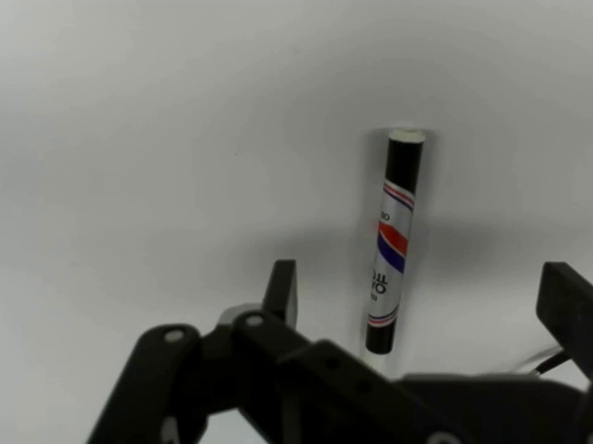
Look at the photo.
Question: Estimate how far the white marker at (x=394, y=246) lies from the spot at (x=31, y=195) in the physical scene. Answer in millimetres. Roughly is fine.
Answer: ~181mm

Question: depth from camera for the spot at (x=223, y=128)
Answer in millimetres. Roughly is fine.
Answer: ~217mm

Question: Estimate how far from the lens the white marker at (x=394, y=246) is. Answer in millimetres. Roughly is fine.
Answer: ~214mm

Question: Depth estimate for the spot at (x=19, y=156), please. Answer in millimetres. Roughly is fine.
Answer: ~230mm

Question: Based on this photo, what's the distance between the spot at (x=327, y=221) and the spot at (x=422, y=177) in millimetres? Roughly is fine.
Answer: ~52mm

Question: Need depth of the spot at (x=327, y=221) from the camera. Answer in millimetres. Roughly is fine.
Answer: ~229mm

